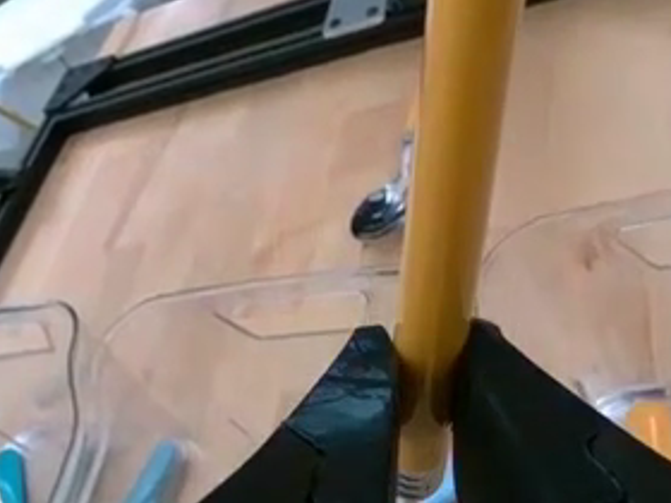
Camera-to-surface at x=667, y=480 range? 65 mm or so.
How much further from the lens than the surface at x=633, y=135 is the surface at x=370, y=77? My estimate is 147 mm.
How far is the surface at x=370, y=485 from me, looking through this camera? It's about 64 mm away.
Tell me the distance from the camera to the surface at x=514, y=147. I'd say 459 mm.
